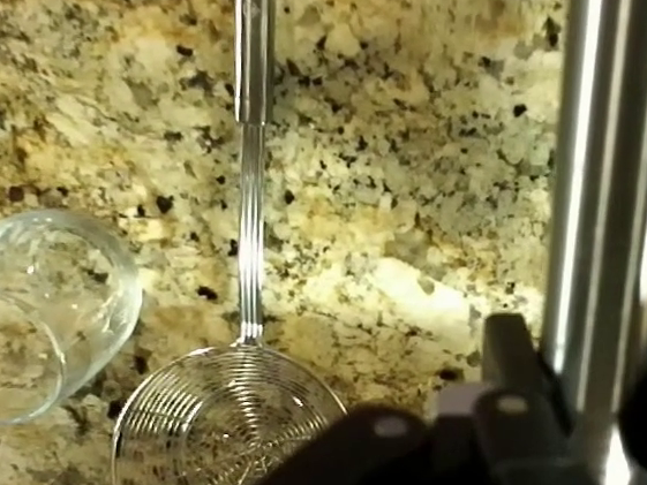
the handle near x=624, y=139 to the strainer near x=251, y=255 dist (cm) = 35.0
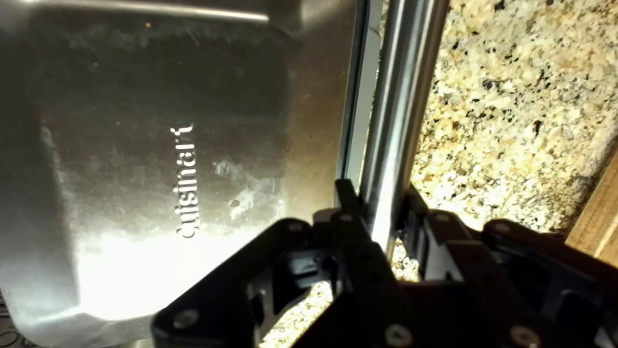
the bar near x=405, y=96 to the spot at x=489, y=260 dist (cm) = 6.4
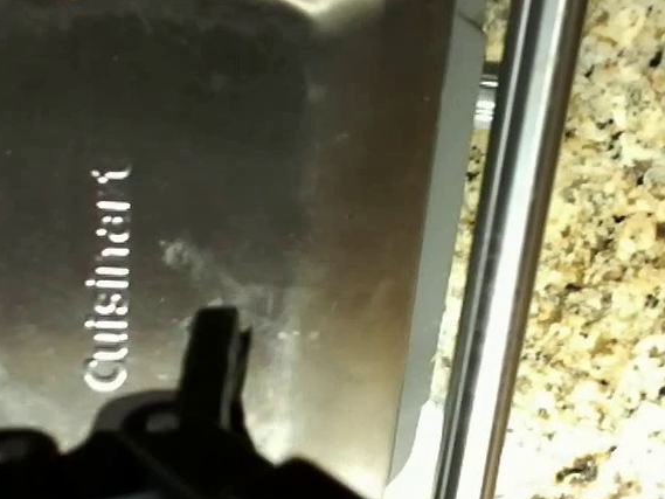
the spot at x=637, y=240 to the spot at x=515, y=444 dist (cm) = 13.6
